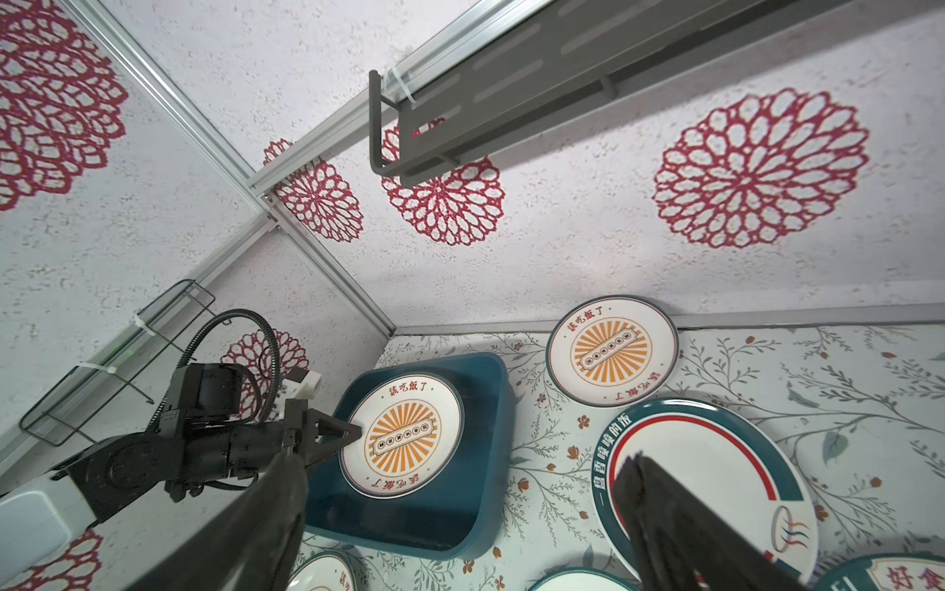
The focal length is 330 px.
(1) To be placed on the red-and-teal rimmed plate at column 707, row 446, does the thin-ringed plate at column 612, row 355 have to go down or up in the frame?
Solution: down
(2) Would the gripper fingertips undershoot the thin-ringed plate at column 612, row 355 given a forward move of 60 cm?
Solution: no
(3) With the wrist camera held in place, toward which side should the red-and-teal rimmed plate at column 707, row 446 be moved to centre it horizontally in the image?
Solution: left
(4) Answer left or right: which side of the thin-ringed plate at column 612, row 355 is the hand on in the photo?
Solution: left
